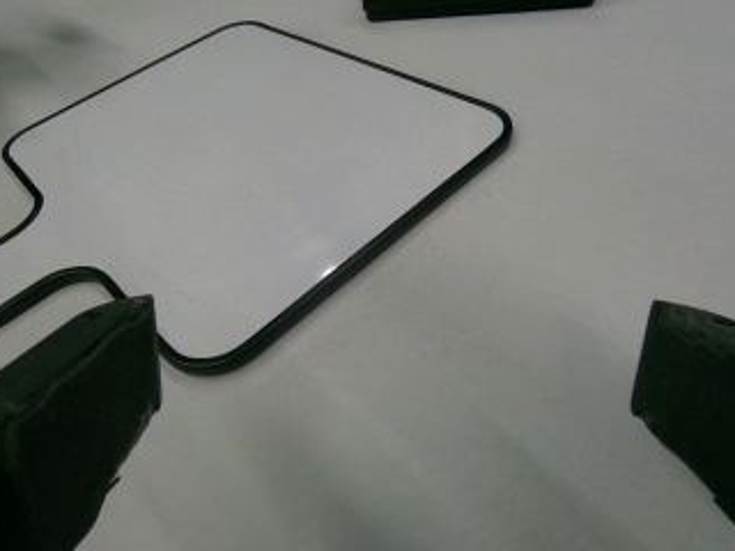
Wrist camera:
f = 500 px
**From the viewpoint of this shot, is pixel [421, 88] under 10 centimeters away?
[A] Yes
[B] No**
[B] No

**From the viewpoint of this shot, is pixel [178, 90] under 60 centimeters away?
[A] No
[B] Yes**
[B] Yes

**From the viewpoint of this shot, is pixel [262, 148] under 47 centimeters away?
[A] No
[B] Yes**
[B] Yes

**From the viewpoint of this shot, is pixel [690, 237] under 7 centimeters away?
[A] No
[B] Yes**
[A] No

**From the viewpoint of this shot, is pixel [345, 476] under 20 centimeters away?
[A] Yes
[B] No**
[A] Yes

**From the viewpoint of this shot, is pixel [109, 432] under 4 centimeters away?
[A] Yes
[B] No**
[B] No

